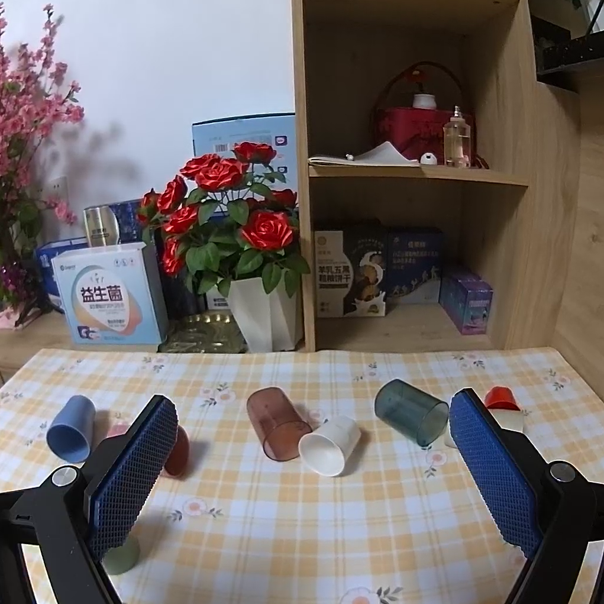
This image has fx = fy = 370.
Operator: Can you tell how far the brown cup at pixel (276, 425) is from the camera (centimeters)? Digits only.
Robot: 44.0
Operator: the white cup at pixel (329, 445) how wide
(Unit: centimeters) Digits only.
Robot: 5.9
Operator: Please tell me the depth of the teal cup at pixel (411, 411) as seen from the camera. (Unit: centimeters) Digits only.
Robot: 47.1
